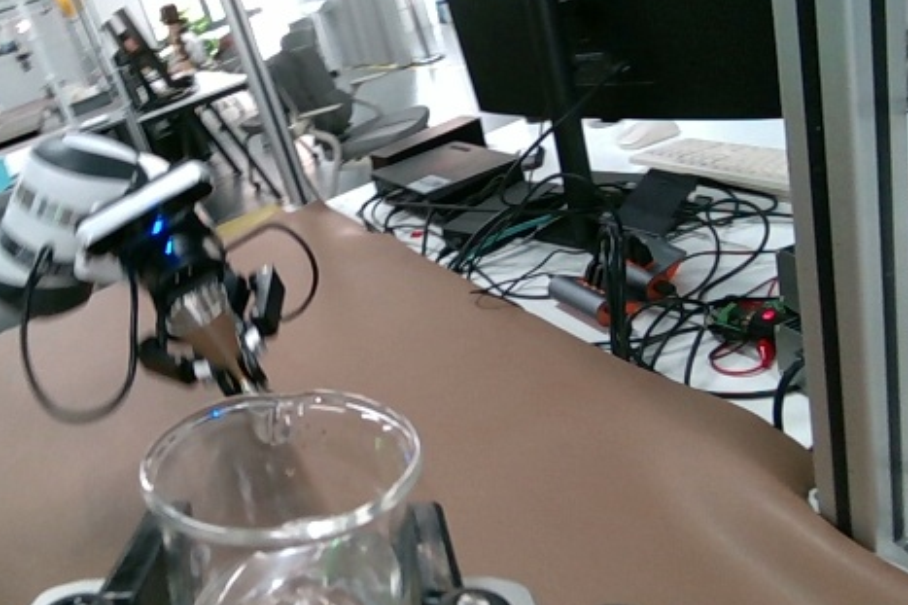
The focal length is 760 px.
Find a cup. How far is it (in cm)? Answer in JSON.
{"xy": [275, 493], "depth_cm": 16.7}
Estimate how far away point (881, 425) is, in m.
0.422
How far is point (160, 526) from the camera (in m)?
0.138
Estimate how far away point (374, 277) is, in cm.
108.0
